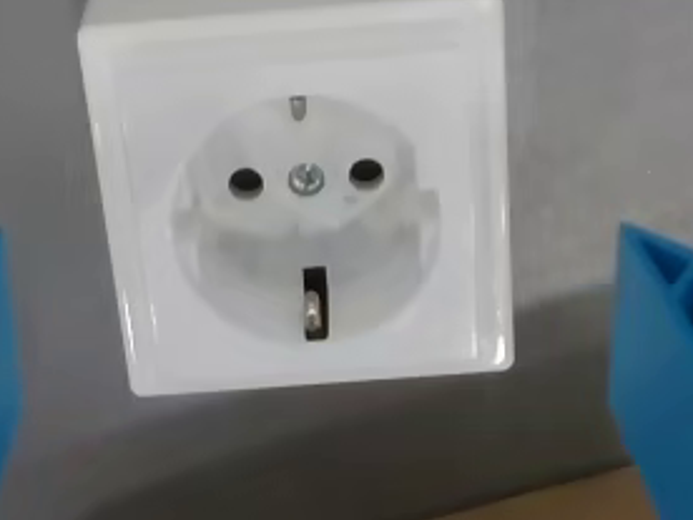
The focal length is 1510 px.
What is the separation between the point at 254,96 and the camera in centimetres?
21.7

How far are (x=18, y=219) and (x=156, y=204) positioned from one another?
0.06 m

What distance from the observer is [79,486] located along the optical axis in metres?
0.30

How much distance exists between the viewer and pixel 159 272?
227mm

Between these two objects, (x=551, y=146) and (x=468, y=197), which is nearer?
(x=468, y=197)

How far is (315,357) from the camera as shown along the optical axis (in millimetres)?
233

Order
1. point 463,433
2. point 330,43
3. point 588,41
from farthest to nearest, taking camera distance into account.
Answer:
point 463,433
point 588,41
point 330,43

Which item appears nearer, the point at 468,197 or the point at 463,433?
the point at 468,197

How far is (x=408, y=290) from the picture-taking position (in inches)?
9.07

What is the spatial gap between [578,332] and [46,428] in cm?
10.4

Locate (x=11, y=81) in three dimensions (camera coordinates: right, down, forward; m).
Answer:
(-0.059, -0.031, 0.264)

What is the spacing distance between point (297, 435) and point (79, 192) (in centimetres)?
6.5

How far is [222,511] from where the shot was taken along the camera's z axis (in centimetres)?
30.4

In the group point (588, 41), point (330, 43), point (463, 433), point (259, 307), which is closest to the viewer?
point (330, 43)

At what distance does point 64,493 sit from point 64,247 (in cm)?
5.4

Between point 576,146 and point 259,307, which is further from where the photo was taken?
point 576,146

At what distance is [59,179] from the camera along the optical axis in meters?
0.27

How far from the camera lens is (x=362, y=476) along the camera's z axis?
30.2cm

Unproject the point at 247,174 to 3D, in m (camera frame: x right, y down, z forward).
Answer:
(-0.016, -0.013, 0.238)

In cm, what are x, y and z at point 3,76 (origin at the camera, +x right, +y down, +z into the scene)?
(-6.0, -3.2, 26.4)

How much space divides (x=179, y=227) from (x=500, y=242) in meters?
0.05

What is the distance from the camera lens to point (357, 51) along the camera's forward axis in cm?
21.4
